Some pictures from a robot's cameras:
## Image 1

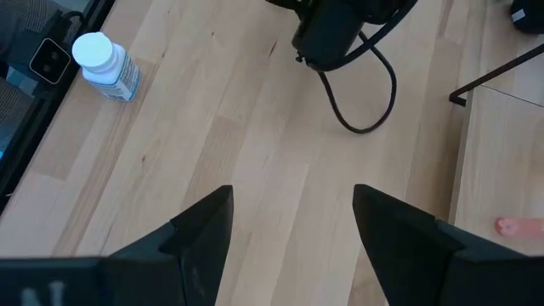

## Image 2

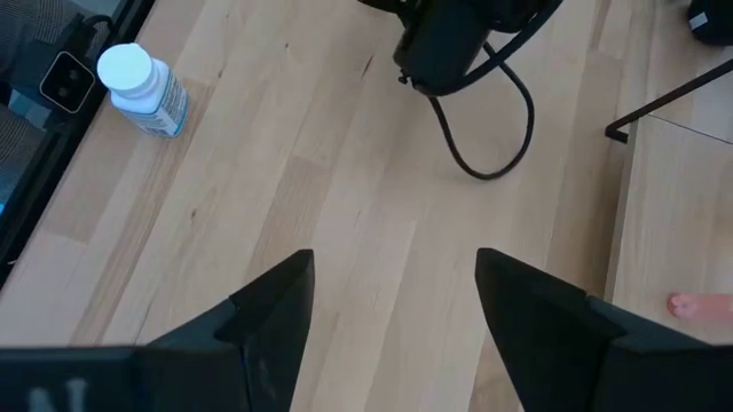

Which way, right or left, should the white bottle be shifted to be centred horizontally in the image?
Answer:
right
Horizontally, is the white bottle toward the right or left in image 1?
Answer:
left
